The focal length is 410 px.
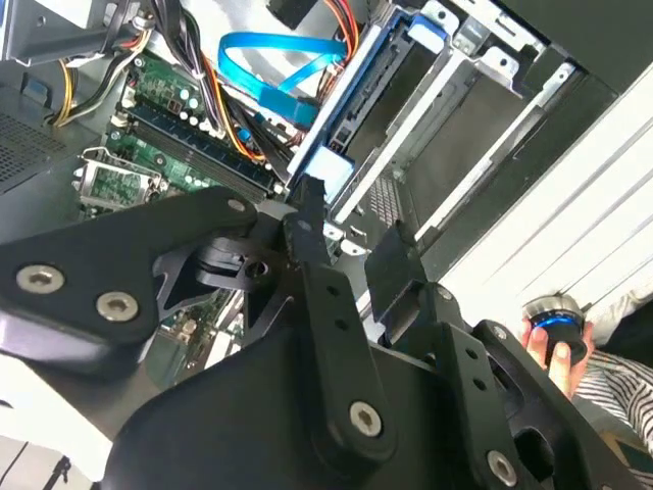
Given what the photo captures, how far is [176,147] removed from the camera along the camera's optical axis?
1.142 ft

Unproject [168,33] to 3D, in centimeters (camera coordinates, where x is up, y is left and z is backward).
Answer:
(12.8, 9.5, -24.5)

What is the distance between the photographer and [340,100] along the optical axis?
210 mm

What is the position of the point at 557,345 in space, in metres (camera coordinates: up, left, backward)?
(-0.106, -0.241, -0.415)

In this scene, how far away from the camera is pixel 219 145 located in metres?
0.345

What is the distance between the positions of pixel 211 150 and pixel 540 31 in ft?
0.839

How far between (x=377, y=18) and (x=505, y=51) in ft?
0.203

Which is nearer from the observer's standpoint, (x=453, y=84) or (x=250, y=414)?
(x=250, y=414)

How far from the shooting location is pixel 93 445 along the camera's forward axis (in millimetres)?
59

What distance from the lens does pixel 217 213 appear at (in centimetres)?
10.1

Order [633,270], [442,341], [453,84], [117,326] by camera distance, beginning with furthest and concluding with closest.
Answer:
[633,270] → [453,84] → [442,341] → [117,326]

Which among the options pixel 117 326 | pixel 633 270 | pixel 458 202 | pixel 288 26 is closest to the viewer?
pixel 117 326

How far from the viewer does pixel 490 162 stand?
0.652 feet

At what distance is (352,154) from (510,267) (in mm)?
292

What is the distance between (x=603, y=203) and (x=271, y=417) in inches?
16.88

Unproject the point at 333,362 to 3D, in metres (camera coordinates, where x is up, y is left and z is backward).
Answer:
(-0.021, -0.001, -0.070)

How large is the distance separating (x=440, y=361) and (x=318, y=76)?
0.978ft

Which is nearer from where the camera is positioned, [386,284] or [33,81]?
[386,284]

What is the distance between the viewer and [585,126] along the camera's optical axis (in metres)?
0.180

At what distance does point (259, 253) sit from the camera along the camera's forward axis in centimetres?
10.4

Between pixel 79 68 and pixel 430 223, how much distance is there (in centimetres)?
32.5

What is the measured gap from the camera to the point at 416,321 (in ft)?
0.373

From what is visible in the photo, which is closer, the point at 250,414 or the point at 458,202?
the point at 250,414
